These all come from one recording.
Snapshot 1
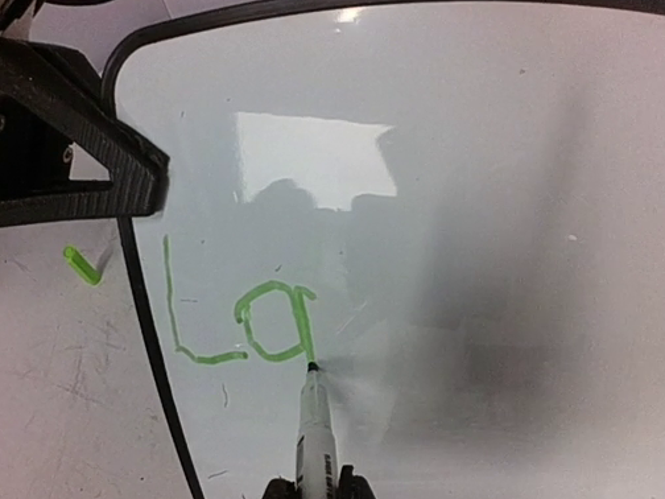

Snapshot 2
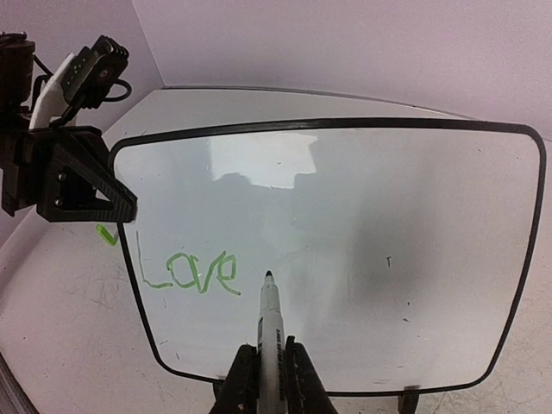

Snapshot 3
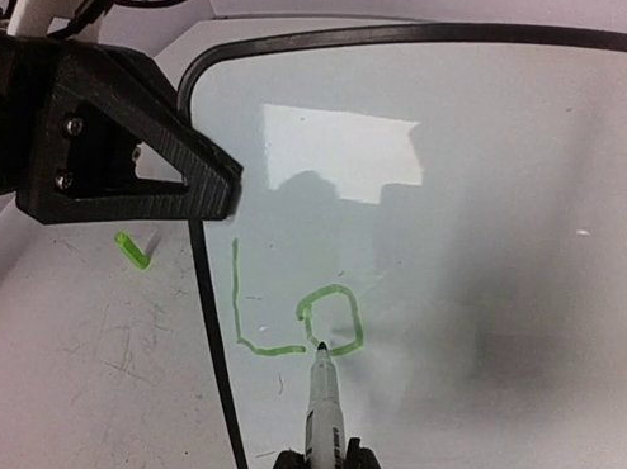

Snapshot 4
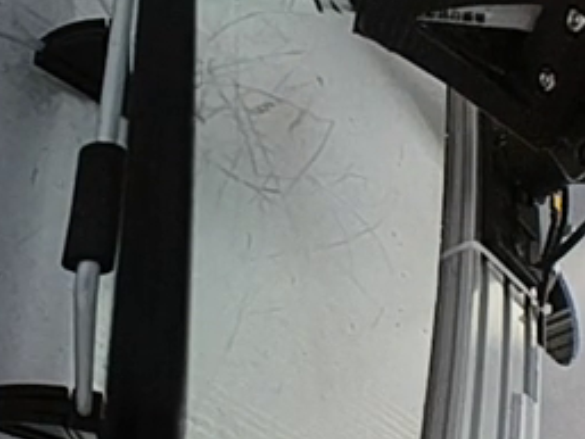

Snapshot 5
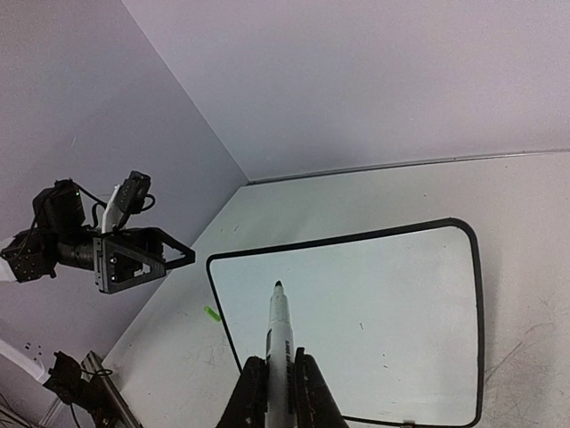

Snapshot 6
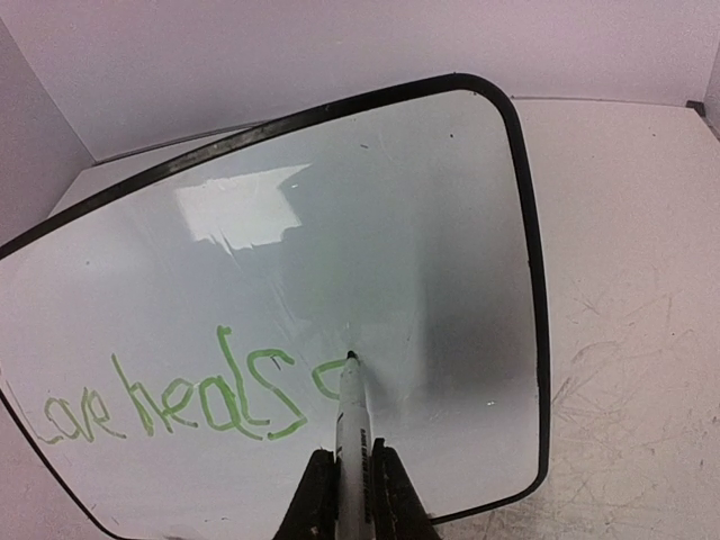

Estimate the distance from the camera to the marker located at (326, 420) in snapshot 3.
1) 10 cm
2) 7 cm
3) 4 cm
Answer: 1) 10 cm
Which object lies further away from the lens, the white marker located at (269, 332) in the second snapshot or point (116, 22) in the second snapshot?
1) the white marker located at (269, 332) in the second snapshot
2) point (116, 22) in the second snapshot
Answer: 2) point (116, 22) in the second snapshot
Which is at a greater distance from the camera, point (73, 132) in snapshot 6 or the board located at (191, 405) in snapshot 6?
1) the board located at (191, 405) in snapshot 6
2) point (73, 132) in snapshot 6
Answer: 2) point (73, 132) in snapshot 6
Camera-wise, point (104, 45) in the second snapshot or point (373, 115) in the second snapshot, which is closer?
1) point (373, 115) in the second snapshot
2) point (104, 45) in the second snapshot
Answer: 2) point (104, 45) in the second snapshot
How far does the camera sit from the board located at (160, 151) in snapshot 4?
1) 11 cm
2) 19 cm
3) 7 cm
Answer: 3) 7 cm
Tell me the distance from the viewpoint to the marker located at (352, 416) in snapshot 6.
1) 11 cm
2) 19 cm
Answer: 1) 11 cm
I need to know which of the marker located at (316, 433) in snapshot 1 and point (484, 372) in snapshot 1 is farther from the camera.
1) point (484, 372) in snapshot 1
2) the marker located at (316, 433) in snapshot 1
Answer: 1) point (484, 372) in snapshot 1
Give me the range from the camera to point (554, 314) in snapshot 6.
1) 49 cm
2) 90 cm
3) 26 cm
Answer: 3) 26 cm
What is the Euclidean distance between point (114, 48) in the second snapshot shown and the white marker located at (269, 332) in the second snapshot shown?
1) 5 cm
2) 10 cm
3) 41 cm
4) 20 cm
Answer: 4) 20 cm
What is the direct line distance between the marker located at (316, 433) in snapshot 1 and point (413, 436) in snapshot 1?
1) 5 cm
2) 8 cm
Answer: 1) 5 cm
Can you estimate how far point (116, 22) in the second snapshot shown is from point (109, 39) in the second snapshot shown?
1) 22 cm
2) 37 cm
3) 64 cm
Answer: 3) 64 cm
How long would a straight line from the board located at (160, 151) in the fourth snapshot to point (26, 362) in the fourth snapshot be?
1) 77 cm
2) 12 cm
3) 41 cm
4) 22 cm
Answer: 4) 22 cm
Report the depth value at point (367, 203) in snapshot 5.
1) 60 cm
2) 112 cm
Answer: 1) 60 cm
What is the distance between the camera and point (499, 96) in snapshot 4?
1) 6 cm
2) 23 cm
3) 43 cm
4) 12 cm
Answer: 2) 23 cm
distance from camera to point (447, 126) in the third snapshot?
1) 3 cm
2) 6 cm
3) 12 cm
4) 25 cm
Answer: 3) 12 cm
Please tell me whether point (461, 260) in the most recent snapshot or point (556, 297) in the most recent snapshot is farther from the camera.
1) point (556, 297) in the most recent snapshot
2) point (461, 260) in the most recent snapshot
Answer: 1) point (556, 297) in the most recent snapshot
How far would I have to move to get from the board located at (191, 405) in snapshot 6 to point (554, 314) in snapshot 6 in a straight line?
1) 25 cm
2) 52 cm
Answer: 1) 25 cm
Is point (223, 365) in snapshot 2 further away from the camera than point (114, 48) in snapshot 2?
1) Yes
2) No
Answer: 1) Yes
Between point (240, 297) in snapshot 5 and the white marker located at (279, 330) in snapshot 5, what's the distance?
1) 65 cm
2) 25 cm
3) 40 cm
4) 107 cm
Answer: 2) 25 cm
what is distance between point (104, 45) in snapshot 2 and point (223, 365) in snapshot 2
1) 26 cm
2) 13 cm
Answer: 1) 26 cm
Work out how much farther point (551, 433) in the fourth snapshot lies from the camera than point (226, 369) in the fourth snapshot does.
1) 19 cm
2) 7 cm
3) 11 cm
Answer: 1) 19 cm
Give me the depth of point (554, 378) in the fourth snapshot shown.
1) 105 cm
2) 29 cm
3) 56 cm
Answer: 3) 56 cm
